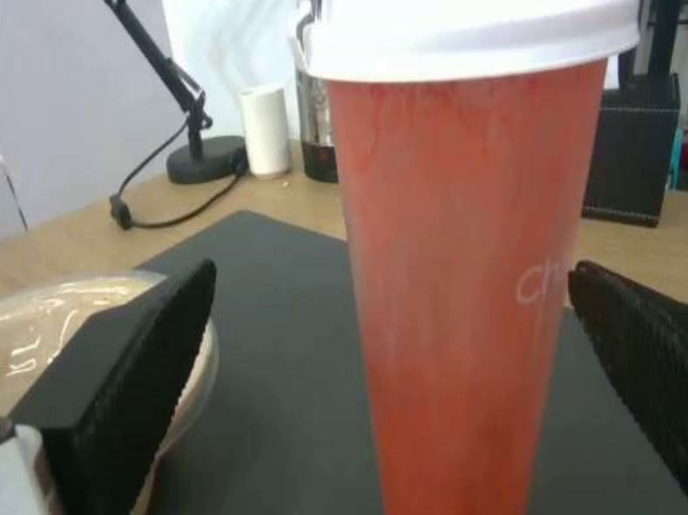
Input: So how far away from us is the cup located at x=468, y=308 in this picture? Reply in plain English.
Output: Maybe 11.6 cm.
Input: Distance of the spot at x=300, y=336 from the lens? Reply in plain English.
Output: Roughly 33.6 cm.
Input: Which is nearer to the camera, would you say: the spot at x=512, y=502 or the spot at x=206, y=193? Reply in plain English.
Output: That would be the spot at x=512, y=502.
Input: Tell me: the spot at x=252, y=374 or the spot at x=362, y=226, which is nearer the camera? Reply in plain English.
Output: Should be the spot at x=362, y=226.
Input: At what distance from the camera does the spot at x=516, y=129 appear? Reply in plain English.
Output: 9.7 cm.
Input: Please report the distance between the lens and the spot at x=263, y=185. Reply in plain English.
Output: Maybe 65.0 cm.
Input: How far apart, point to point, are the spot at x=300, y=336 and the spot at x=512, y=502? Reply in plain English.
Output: Around 21.0 cm, point to point.
